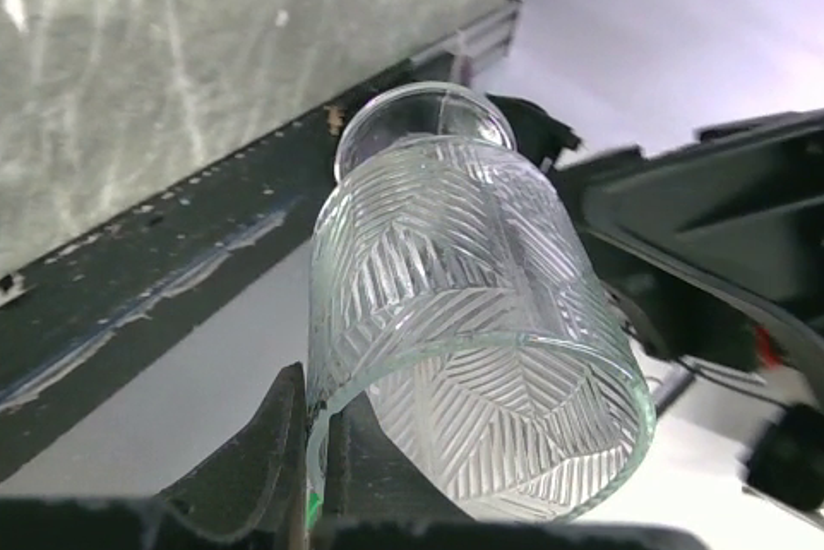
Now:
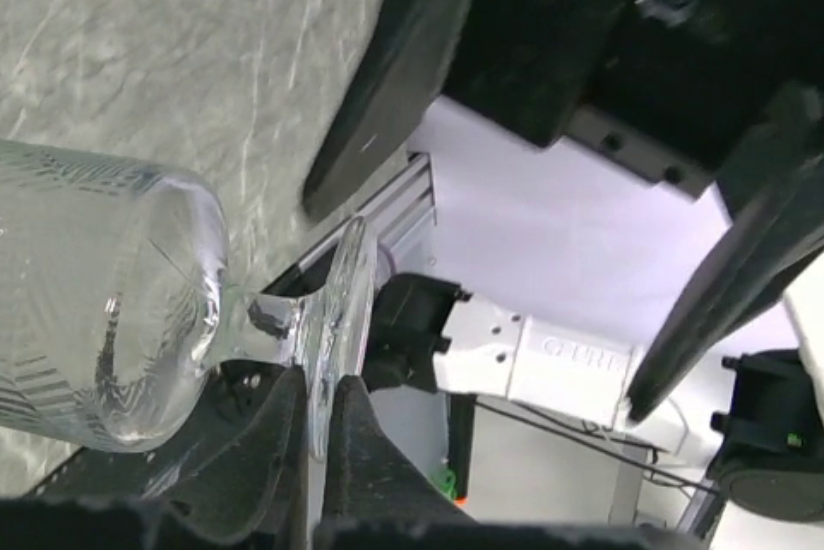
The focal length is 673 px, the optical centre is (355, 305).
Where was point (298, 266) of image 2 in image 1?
[411, 61]
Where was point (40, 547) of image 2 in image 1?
on the gripper
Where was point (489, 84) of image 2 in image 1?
moved
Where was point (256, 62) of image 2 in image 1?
out of view
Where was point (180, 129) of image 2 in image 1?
out of view
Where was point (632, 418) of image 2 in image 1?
moved
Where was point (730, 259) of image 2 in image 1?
moved
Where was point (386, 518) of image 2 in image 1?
on the gripper
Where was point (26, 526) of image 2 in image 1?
on the gripper
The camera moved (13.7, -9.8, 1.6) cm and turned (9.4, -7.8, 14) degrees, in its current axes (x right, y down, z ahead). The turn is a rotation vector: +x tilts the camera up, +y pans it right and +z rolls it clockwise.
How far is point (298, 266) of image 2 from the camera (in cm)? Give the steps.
In image 1: (411, 61)
Lens distortion: small
Corrected for the turn = (411, 61) rotated by (-9.4, 7.8, -14) degrees = (453, 160)
Shift in x = 453 - 298 = 155 px
Pixels from centre = 453 - 355 = 98 px
Depth = (focal length · move right - pixels from centre · move ahead) / shift = (673 · 13.7 - 98 · 1.6) / 155 = (9220.1 - 156.8) / 155 = 9063.3 / 155 = 58.5 cm
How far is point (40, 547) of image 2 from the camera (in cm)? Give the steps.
In image 1: it moves with the camera, so can't triangulate
Estimated depth ≈ 3.3 cm
